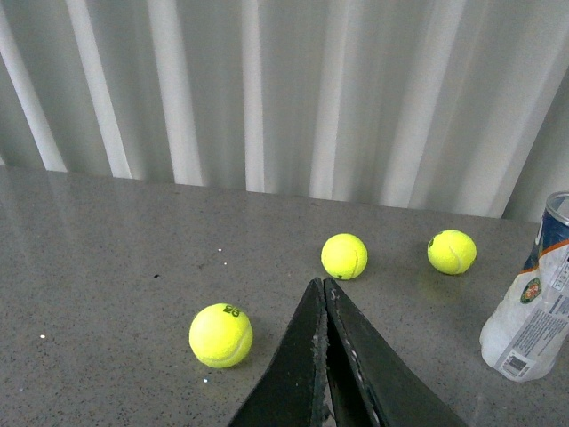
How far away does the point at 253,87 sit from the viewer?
62.5 centimetres

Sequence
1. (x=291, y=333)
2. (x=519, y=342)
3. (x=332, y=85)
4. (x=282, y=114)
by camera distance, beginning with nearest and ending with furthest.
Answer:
1. (x=291, y=333)
2. (x=519, y=342)
3. (x=332, y=85)
4. (x=282, y=114)

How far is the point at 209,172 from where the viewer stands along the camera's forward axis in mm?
749

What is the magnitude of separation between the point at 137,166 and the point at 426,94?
23.26 inches

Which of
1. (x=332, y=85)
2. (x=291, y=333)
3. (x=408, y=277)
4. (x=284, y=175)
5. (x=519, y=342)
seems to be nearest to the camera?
(x=291, y=333)

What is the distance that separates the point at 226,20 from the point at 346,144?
297 mm

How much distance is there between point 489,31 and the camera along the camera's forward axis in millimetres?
555

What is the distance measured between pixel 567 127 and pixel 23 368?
875mm

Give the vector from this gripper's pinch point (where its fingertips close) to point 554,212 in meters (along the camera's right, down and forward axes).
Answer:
(0.234, -0.027, 0.214)

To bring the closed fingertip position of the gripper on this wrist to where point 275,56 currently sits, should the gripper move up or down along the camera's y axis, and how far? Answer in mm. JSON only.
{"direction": "up", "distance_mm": 297}

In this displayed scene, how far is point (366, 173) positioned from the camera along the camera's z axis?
711 mm

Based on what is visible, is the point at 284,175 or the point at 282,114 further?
the point at 284,175

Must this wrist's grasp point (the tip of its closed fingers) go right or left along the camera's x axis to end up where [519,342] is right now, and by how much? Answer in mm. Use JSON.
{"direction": "right", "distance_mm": 238}

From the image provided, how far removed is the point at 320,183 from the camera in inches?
28.15

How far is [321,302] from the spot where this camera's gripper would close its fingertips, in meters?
0.02

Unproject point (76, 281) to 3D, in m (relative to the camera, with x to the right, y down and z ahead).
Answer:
(-0.291, 0.088, 0.492)

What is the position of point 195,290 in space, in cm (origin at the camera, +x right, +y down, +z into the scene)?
(-12.3, 9.9, 49.0)

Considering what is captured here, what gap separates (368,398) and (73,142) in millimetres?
873

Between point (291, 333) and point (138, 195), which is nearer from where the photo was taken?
point (291, 333)

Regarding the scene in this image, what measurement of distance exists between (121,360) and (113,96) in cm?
49.4

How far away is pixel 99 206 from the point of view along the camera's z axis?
2.177 feet

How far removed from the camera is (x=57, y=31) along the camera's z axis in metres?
0.63

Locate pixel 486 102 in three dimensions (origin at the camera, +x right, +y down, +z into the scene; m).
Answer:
(0.355, -0.203, 0.617)

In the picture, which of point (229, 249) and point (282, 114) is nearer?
point (229, 249)

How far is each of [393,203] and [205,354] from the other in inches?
19.78

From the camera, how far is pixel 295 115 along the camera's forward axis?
2.171 feet

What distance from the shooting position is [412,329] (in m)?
0.45
